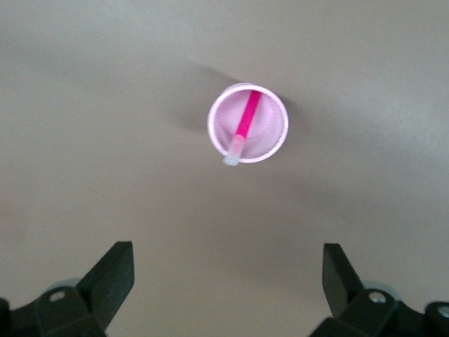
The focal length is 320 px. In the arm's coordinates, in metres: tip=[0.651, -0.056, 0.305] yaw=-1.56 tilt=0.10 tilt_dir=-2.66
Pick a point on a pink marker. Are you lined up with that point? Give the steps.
Pink marker: at (232, 158)
Where the gripper would land: (231, 163)
Gap right in the image ≈ 0.002 m
Gap up in the image ≈ 0.006 m
Image right, in the arm's axes = (cos(yaw), sin(yaw)) = (cos(-1.56), sin(-1.56)) = (0.011, -1.000)
Image up, in the arm's axes = (-sin(yaw), cos(yaw)) = (1.000, 0.011)
Move = gap right × image right + gap up × image up = 0.002 × (0.011, -1.000) + 0.006 × (1.000, 0.011) = (0.006, -0.002) m
New position = tip + move = (0.651, -0.056) + (0.006, -0.002) = (0.657, -0.058) m
Distance to move = √(0.006² + (-0.002)²) = 0.006 m
Lined up (within 0.02 m)? 0.006 < 0.02, so yes
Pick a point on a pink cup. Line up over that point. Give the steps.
Pink cup: at (269, 127)
Where the gripper would land: (231, 163)
Gap right in the image ≈ 0.053 m
Gap up in the image ≈ 0.028 m
Image right, in the arm's axes = (cos(yaw), sin(yaw)) = (cos(-1.56), sin(-1.56)) = (0.011, -1.000)
Image up, in the arm's axes = (-sin(yaw), cos(yaw)) = (1.000, 0.011)
Move = gap right × image right + gap up × image up = 0.053 × (0.011, -1.000) + 0.028 × (1.000, 0.011) = (0.029, -0.053) m
New position = tip + move = (0.651, -0.056) + (0.029, -0.053) = (0.680, -0.109) m
Distance to move = √(0.029² + (-0.053)²) = 0.060 m
Already lined up (within 0.02 m)? 0.060 ≥ 0.02, so no
